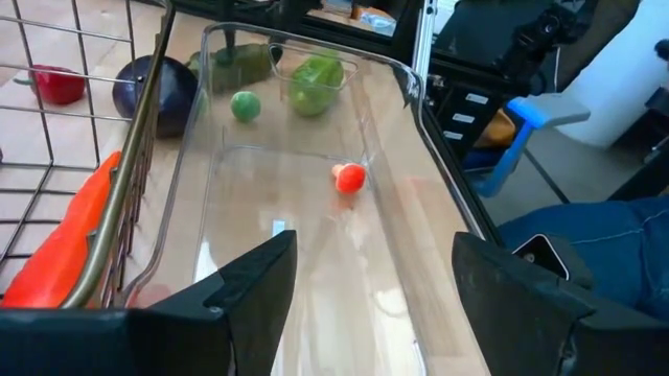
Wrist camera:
The camera is separated from the tiny red radish at <350, 179> by 300 millimetres.
The breadth of the tiny red radish at <350, 179> is about 26 millimetres.
